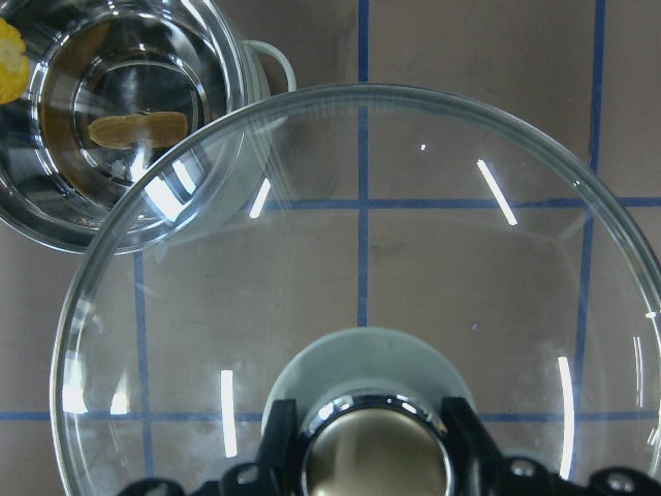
From the camera's point of view, is the surface at (590,203) more than 10 cm away?
=> Yes
From the camera's point of view, is the surface at (317,116) more than 10 cm away?
=> Yes
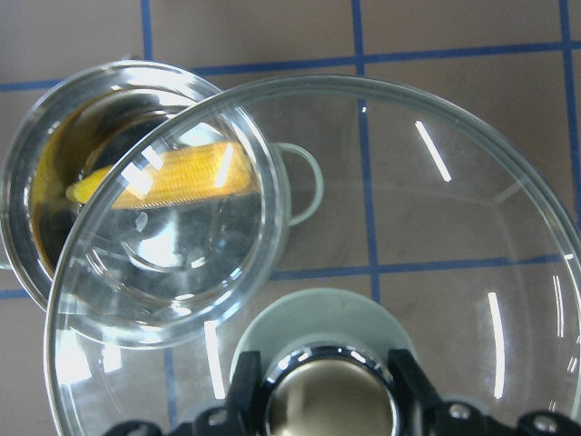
From the camera's point of view, is the surface at (365,309) more than 30 cm away?
=> No
From the camera's point of view, is the surface at (229,83) more than 81 cm away?
=> No
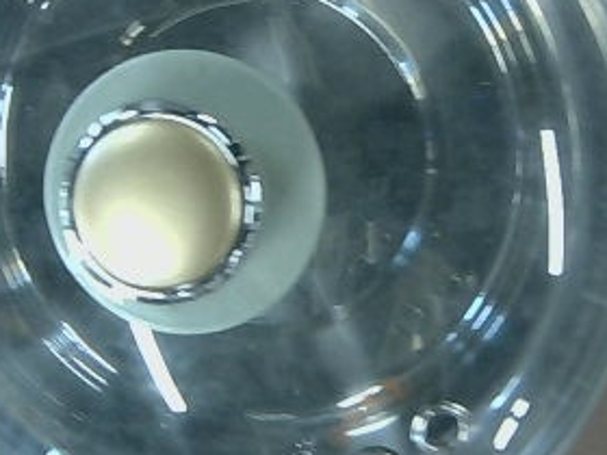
From the camera's point of view, is the surface at (66,131) more than 10 cm away?
=> Yes
From the camera's point of view, is the surface at (556,356) more than 60 cm away?
=> No
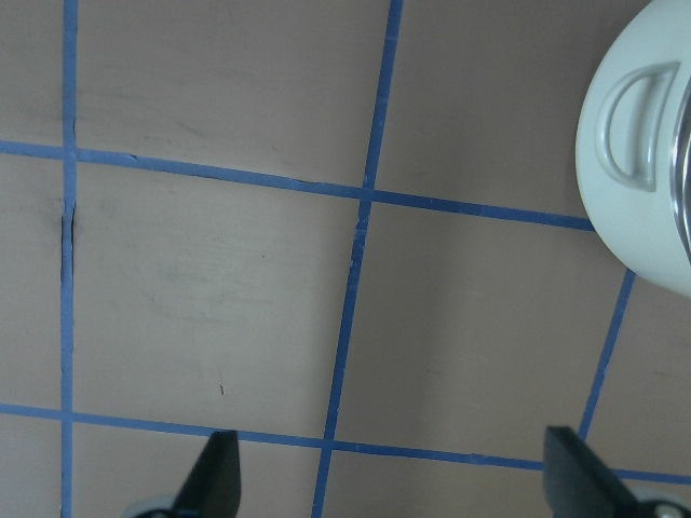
From the camera's point of view, is the surface at (617,85) more than 50 cm away?
=> No
From the camera's point of view, is the surface at (299,295) more than 25 cm away?
=> Yes
